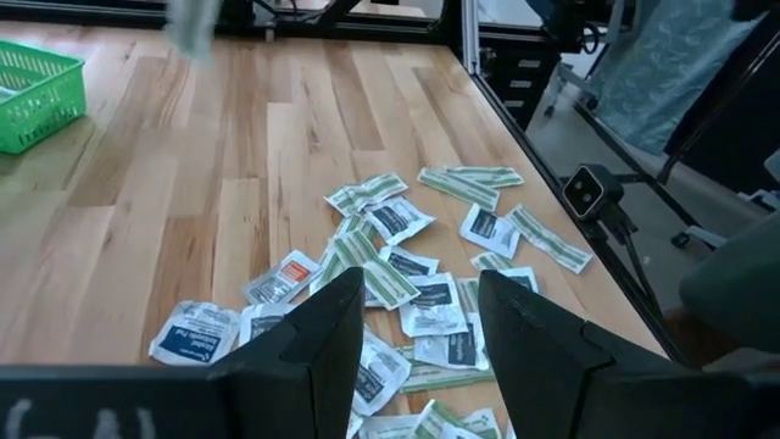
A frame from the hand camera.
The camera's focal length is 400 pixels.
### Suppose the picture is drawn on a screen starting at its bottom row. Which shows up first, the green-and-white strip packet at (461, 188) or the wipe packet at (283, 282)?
The wipe packet

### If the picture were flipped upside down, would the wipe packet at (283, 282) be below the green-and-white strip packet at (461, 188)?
No

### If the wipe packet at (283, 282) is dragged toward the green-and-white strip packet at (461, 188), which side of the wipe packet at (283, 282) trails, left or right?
Left

